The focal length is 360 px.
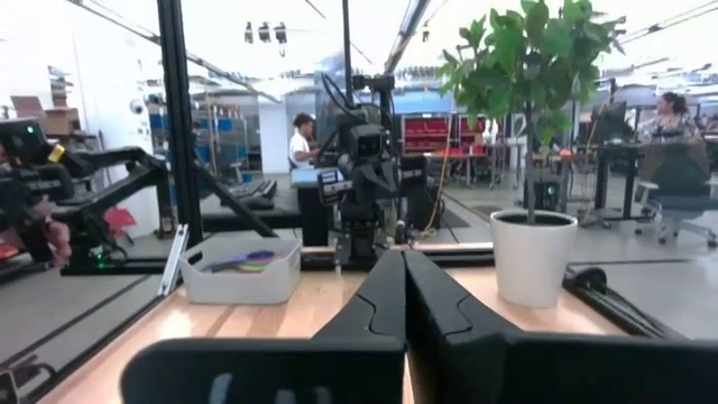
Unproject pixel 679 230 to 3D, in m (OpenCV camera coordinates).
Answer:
(3.335, 0.267, 3.803)

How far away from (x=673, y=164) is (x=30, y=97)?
6405 millimetres

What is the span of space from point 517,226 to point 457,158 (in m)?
5.497

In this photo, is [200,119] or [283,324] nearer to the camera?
[283,324]

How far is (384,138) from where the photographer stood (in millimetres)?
612

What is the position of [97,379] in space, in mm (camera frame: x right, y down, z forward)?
(-315, 205, 422)

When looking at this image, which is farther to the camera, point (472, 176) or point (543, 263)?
point (472, 176)

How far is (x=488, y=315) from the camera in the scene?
0.219 ft

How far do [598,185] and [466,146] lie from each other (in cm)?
194.6

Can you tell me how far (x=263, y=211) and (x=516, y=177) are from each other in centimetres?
532.9

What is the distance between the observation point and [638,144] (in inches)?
163.83

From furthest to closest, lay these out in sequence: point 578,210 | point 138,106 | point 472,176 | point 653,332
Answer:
point 472,176, point 578,210, point 138,106, point 653,332

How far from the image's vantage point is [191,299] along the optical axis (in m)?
0.628

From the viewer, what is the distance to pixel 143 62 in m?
4.007

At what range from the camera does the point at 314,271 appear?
0.775 metres

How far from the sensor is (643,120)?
13.762 feet

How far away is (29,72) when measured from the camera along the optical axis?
3.333 m

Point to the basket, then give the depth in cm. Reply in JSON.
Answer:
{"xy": [239, 279], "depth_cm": 60.7}
